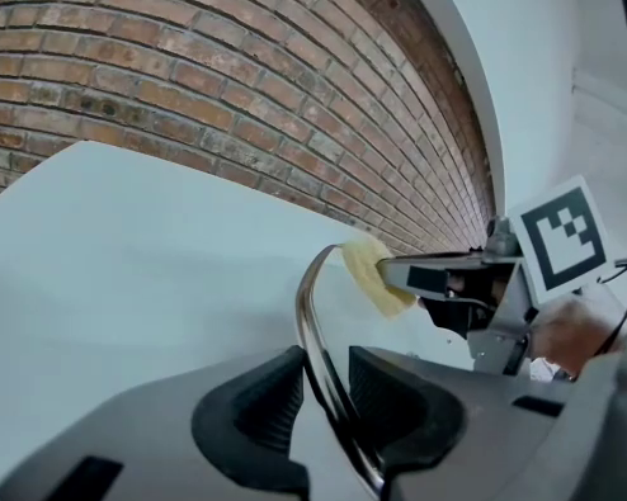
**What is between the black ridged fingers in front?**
A shiny, curved metal object is between the black fingers.

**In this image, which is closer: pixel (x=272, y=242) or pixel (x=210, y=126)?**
Pixel (x=272, y=242)

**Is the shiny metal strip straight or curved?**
Curved at the top

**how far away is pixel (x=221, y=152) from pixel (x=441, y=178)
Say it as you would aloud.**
Nine hundred thirty-four millimetres

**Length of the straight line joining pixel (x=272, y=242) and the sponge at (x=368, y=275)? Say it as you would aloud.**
One hundred fifty-eight millimetres

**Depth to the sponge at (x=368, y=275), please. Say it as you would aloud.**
One hundred ninety-four millimetres

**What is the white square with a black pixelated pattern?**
It is a fiducial marker tag.

